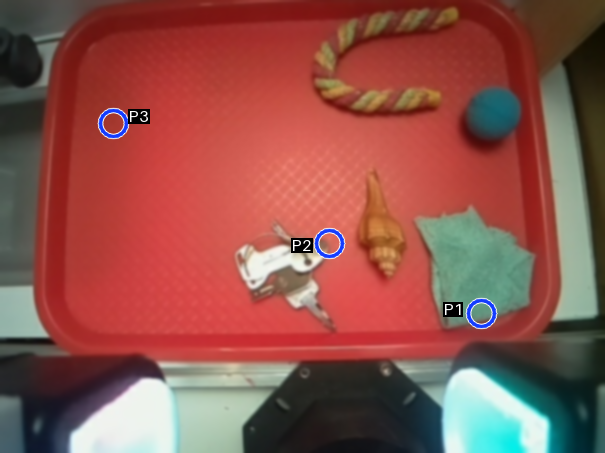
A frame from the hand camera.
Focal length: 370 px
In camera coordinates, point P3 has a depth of 31.7 cm.
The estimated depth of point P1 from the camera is 27.5 cm.
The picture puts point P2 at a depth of 29.6 cm.
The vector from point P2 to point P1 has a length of 12.9 cm.
